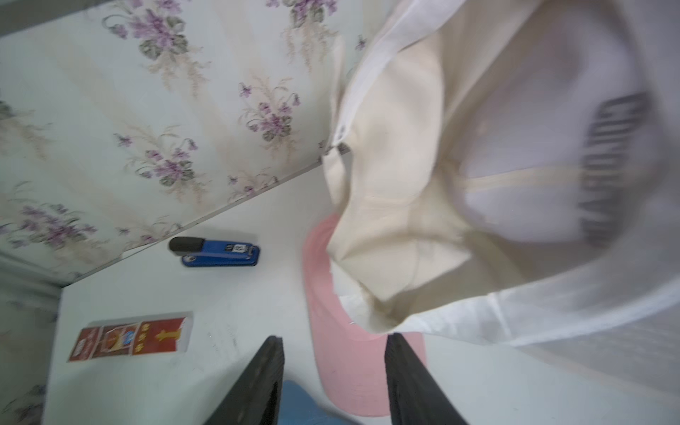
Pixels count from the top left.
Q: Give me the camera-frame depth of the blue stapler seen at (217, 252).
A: 42.4 cm from the camera.
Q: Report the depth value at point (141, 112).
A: 37.5 cm from the camera.
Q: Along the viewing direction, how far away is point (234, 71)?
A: Its depth is about 39.5 cm.
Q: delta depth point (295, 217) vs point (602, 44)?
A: Around 39.8 cm deeper.
